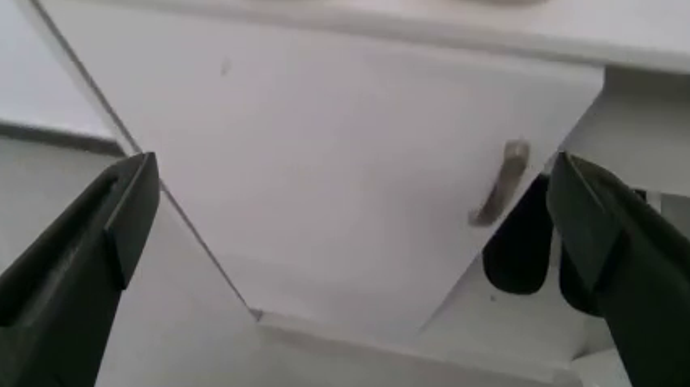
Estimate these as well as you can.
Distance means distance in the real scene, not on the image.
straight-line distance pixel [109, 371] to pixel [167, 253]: 23.7 cm
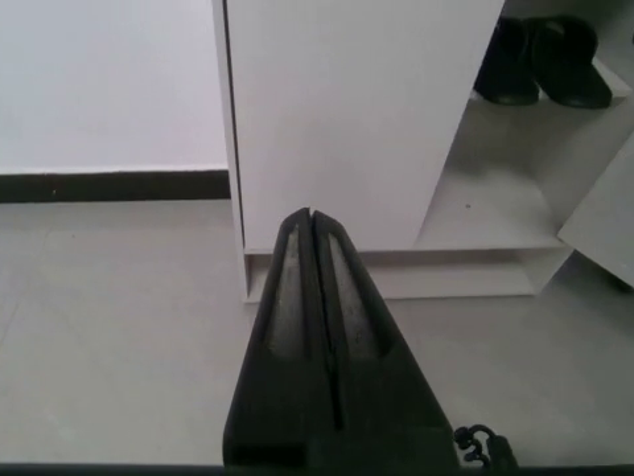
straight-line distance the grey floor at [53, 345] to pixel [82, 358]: 5.8 cm
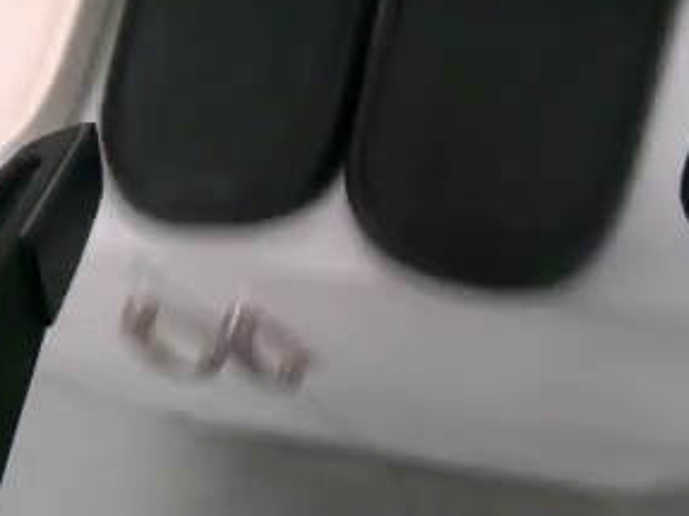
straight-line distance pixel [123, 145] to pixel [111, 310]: 10.9 cm
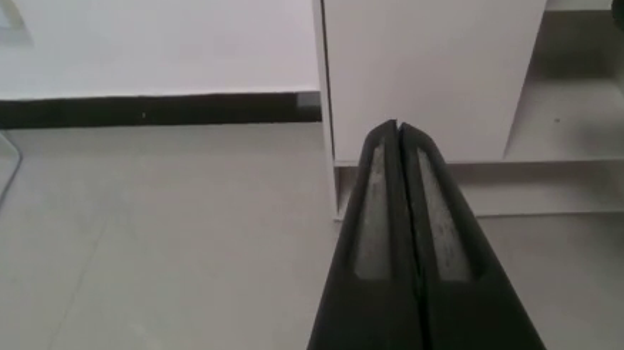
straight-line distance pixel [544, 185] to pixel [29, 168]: 96.0 cm
